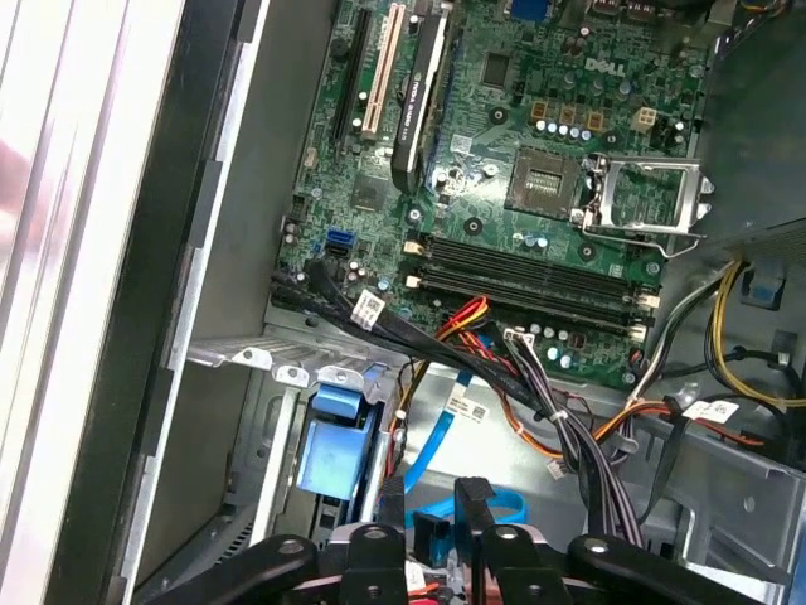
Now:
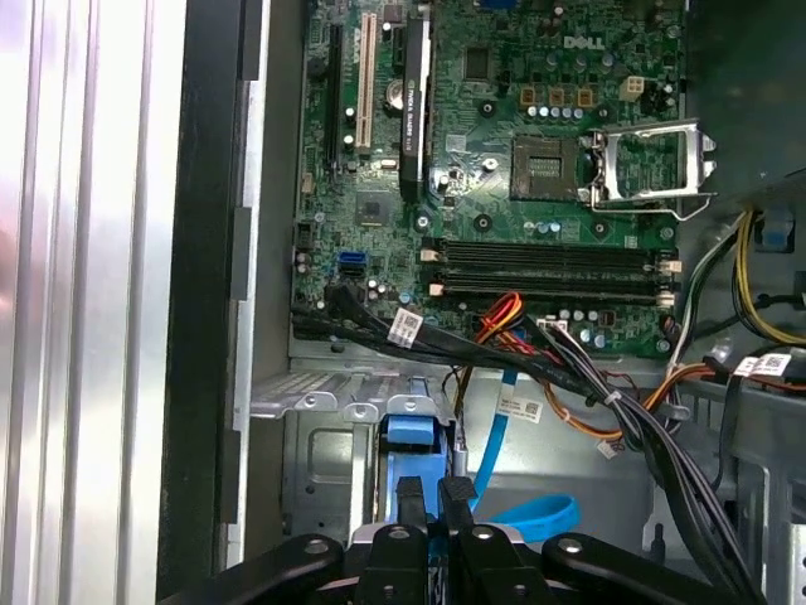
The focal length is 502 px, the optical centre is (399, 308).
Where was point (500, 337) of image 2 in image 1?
[462, 337]
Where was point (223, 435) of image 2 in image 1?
[157, 370]
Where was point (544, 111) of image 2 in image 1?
[553, 127]
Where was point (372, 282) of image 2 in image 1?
[353, 264]
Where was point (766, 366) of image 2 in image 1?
[713, 411]
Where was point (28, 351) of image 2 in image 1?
[21, 271]
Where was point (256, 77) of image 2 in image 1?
[250, 39]
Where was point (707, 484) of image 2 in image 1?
[632, 517]
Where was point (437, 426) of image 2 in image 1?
[364, 403]
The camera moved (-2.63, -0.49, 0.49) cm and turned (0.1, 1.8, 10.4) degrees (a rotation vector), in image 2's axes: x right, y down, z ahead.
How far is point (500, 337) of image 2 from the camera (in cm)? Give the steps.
In image 1: (462, 337)
Lens distortion: small
Corrected for the turn = (462, 337) rotated by (-0.1, -1.8, -10.4) degrees = (450, 327)
Disparity in x = 450 - 500 = -50 px
Pixels from centre = 450 - 399 = 51 px
Depth = (focal length * move right - pixels from centre * move ahead) / disparity = (502 * (-2.63) - 51 * 0.49) / (-50) = (-1320.26 - 24.99) / (-50) = -1345.25 / (-50) = 26.9 cm
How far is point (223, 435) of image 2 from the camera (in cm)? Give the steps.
In image 1: (157, 370)
Lens distortion: small
Corrected for the turn = (157, 370) rotated by (-0.1, -1.8, -10.4) degrees = (153, 417)
Disparity in x = 153 - 223 = -70 px
Pixels from centre = 153 - 399 = -246 px
Depth = (focal length * move right - pixels from centre * move ahead) / disparity = (502 * (-2.63) - (-246) * 0.49) / (-70) = (-1320.26 - (-120.54)) / (-70) = -1199.72 / (-70) = 17.1 cm
